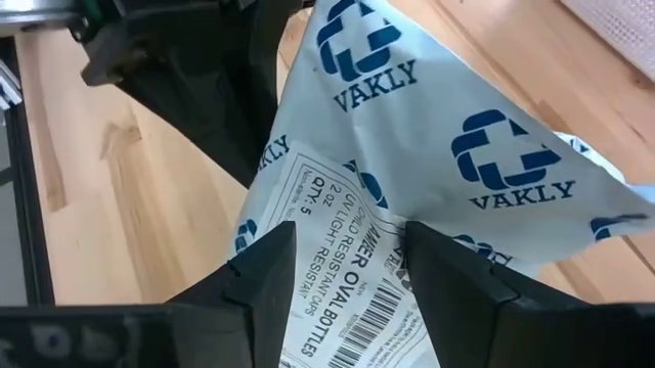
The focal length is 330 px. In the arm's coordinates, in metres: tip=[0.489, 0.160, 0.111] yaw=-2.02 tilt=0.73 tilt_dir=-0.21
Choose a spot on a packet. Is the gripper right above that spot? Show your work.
Packet: pixel (348, 255)
Where the gripper would land: (359, 243)
Offset right in the picture ≈ -0.004 m
Offset up in the picture ≈ -0.003 m
Picture right, in the arm's axes = (cos(yaw), sin(yaw)) = (cos(-2.02), sin(-2.02)) = (-0.434, -0.901)
Picture up, in the arm's axes = (-sin(yaw), cos(yaw)) = (0.901, -0.434)
Move = offset right × picture right + offset up × picture up = -0.004 × (-0.434, -0.901) + (-0.003) × (0.901, -0.434) = (-0.001, 0.005) m
New position = tip + move = (0.489, 0.160) + (-0.001, 0.005) = (0.488, 0.165) m
Distance to move = √((-0.001)² + 0.005²) = 0.005 m
Lined up (within 0.02 m)? 0.005 < 0.02, so yes
